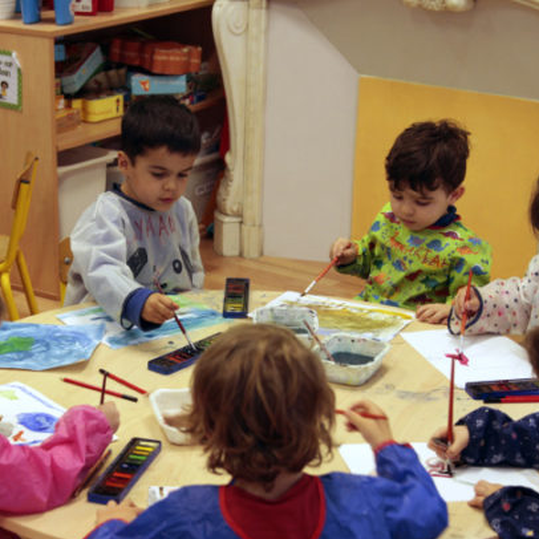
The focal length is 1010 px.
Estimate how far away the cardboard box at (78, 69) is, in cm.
415.2
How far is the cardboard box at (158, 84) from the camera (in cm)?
435.2
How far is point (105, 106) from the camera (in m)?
4.160
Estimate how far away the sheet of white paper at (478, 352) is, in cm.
211.1
